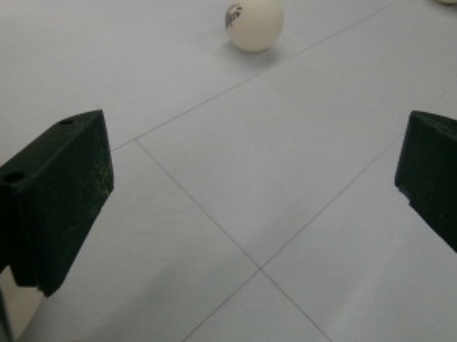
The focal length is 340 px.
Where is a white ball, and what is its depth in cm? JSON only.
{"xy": [254, 13], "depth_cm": 21.2}
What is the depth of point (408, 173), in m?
0.091
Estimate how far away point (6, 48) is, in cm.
21.5
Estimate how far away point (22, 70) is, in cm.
20.0
